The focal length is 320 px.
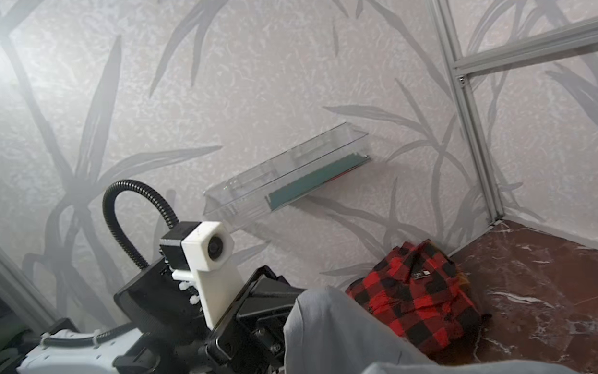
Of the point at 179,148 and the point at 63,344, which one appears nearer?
the point at 63,344

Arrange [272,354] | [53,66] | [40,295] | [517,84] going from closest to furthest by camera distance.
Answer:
[272,354], [517,84], [53,66], [40,295]

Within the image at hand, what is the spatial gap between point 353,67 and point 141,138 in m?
0.465

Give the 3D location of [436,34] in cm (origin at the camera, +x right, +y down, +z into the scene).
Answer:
(33.5, -34.2, 76.8)

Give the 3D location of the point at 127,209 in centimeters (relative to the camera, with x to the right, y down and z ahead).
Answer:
(-34.1, 4.7, 73.1)

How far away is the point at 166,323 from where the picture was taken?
1.077 ft

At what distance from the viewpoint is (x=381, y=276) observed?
0.704 m

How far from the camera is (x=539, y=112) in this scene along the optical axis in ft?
1.993

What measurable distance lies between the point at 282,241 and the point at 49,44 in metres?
0.542

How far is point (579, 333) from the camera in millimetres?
435

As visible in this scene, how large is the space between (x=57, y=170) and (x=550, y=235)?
1.025 metres

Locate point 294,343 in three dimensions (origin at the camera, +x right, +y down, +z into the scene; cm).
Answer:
(-0.2, 10.8, 23.5)

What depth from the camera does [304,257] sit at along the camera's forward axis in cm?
80.3

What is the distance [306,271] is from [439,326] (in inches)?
14.58

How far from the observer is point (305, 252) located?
0.802m

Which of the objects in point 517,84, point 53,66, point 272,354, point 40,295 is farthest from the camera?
point 40,295

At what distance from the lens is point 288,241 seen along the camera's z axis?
0.791 metres

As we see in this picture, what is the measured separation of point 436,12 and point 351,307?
73.5 cm

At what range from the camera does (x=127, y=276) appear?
2.454ft

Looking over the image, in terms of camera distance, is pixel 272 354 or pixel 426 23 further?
pixel 426 23

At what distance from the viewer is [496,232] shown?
75.3cm

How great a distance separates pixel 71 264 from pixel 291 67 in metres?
0.587

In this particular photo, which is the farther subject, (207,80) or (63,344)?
(207,80)
